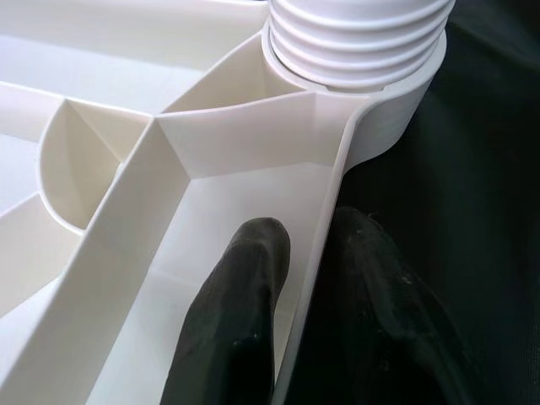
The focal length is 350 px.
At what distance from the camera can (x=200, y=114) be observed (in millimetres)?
122

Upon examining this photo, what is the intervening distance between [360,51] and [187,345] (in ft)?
0.278

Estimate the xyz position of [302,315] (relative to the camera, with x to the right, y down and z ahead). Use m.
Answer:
(0.006, 0.024, 0.073)

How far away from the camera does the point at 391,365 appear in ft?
0.188

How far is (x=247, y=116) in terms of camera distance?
120mm

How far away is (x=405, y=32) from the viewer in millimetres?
90

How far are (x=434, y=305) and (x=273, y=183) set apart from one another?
0.303ft

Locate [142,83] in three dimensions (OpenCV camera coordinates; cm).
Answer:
(-7.3, -6.6, 19.0)

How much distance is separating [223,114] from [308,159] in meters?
0.040

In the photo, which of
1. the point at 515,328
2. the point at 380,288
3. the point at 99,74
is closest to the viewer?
the point at 380,288

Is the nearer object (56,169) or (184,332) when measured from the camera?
(184,332)

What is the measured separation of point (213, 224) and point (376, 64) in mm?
85

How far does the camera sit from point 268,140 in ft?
0.425

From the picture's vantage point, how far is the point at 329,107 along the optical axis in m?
0.113

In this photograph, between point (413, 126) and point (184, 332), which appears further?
point (413, 126)

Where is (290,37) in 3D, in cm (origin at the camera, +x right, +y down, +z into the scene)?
(0.5, -4.9, 10.2)

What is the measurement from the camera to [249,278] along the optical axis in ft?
0.212

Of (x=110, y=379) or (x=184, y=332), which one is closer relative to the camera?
(x=184, y=332)

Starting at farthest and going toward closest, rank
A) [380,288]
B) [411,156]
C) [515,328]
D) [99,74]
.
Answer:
[99,74] > [411,156] > [515,328] > [380,288]

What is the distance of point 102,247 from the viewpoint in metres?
0.109

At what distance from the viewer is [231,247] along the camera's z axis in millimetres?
75

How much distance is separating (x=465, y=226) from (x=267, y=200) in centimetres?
7.5

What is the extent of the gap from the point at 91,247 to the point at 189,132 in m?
0.054
